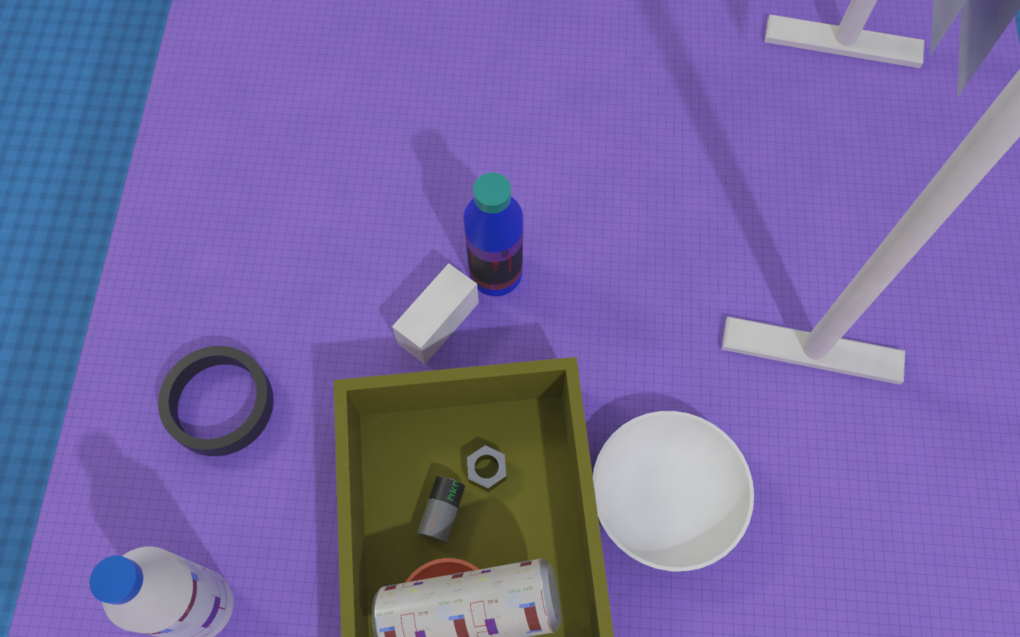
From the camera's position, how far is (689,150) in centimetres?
94.0

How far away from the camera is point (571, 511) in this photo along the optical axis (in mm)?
802

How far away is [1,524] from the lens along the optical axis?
1.646 metres

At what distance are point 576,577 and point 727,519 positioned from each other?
0.442ft

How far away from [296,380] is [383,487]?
0.129 meters

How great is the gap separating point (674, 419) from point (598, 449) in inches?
2.86

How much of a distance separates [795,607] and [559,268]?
1.180ft

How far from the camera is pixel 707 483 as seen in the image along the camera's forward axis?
2.652ft

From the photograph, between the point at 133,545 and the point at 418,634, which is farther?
the point at 133,545

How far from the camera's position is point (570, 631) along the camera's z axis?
30.13 inches

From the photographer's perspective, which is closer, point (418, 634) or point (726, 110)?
point (418, 634)

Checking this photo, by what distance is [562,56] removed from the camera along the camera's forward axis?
984 millimetres

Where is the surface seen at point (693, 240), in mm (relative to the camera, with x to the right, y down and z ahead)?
(175, -75, 902)

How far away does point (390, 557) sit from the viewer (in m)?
0.788

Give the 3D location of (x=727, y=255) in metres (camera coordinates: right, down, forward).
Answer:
(0.206, -0.059, 0.895)

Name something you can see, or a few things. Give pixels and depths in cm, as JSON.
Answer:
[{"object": "can", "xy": [472, 603], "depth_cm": 68.1}, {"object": "bowl", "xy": [672, 490], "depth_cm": 80.7}]

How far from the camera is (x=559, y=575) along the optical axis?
30.78 inches

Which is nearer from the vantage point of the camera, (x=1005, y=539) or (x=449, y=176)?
(x=1005, y=539)
